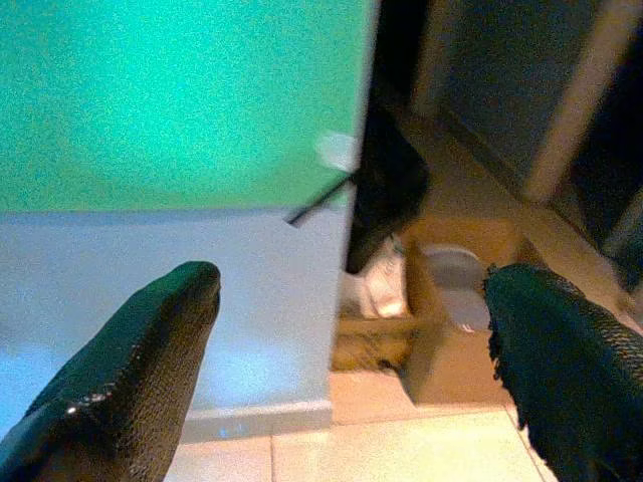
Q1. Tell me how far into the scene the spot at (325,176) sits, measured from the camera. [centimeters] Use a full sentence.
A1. In camera coordinates, the spot at (325,176) has a depth of 49.5 cm.

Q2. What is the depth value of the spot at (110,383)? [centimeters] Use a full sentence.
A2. The spot at (110,383) sits 5.9 cm from the camera.

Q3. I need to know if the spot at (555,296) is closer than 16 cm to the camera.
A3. Yep.

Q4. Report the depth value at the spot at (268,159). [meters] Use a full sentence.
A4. The spot at (268,159) sits 0.470 m from the camera.

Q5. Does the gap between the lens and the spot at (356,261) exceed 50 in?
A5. Nope.

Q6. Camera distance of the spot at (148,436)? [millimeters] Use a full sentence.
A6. The spot at (148,436) has a depth from the camera of 64 mm.

